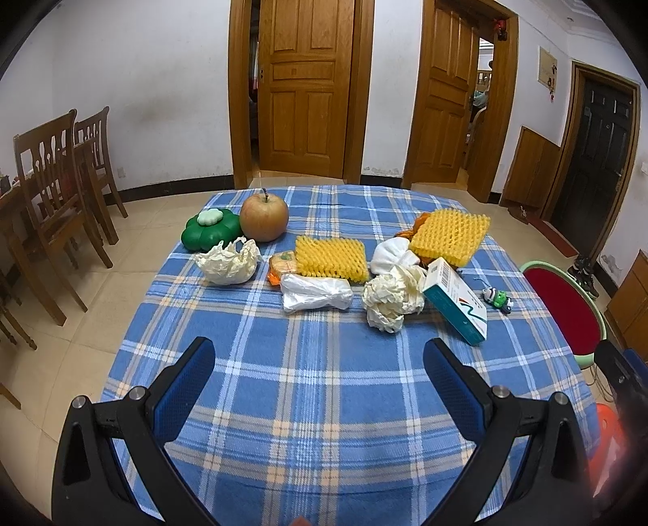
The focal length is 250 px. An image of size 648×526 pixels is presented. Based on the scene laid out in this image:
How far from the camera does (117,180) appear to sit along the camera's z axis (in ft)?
5.224

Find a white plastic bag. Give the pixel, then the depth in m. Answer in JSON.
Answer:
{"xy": [316, 293], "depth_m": 0.238}

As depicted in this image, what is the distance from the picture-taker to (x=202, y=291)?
0.850 ft

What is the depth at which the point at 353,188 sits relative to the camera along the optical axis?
0.478m

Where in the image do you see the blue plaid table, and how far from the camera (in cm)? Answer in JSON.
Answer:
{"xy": [316, 364], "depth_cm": 20.2}

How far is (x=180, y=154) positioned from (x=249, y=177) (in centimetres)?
62.7

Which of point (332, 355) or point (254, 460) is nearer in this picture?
point (254, 460)

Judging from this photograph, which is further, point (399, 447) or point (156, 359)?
point (156, 359)

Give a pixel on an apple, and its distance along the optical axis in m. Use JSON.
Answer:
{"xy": [263, 217], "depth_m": 0.304}

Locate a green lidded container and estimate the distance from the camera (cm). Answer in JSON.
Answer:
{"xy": [209, 231], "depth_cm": 31.0}

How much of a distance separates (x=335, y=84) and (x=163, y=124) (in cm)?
135.8

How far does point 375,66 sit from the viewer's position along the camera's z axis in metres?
1.261

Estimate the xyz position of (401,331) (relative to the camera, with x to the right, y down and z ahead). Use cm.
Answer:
(8.0, 6.3, 23.1)

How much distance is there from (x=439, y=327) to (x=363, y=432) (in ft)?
0.446

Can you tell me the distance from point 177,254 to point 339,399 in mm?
281

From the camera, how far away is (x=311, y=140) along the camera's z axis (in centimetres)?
188.8

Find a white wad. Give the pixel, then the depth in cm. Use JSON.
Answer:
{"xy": [391, 255], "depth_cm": 27.2}

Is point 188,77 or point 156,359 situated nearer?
point 156,359

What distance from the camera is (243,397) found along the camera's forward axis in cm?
17.2

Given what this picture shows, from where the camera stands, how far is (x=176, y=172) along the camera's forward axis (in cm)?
166.5

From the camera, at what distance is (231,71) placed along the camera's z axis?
3.996ft

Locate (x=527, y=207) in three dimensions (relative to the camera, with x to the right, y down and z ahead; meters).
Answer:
(2.277, -0.667, 1.991)

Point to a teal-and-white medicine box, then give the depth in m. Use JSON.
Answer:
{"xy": [456, 306], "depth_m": 0.203}
